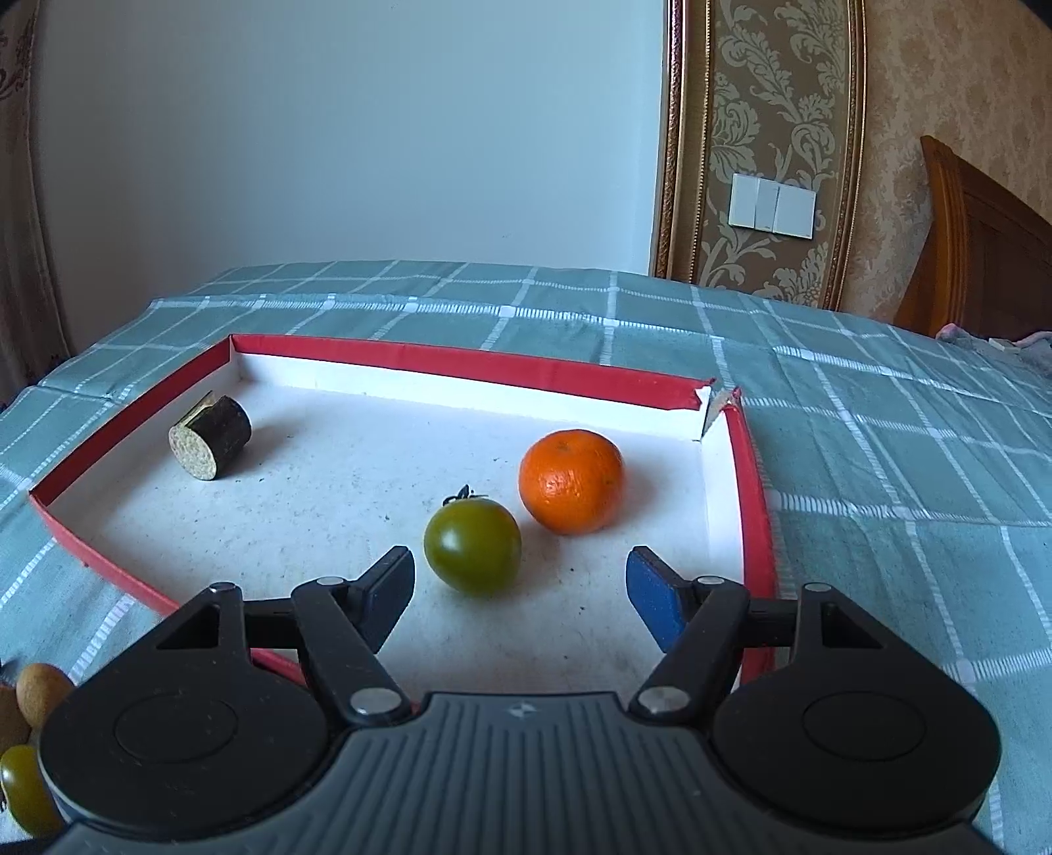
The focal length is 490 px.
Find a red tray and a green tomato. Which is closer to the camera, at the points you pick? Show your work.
Red tray: at (750, 474), depth ≈ 19.0 cm
Green tomato: at (472, 544), depth ≈ 16.3 cm
Compare the depths: 16.3 < 19.0
Closer: green tomato
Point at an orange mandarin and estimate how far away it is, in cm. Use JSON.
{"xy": [571, 481], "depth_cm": 18.6}
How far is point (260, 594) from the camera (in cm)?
16.7
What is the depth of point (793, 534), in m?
0.204
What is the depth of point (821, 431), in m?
0.279
